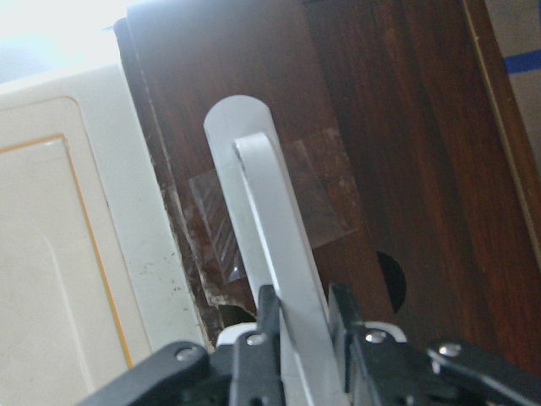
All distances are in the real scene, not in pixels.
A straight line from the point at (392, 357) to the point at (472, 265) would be 144 mm long.
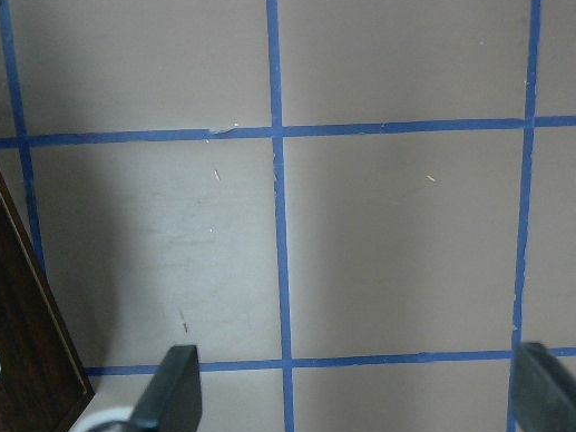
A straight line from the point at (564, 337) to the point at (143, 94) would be 479 mm long.
